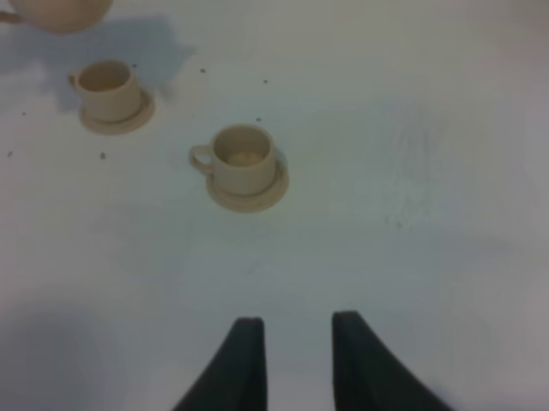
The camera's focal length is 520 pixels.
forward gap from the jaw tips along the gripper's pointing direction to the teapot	35 cm
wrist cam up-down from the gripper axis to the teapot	up: 6 cm
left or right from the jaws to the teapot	left
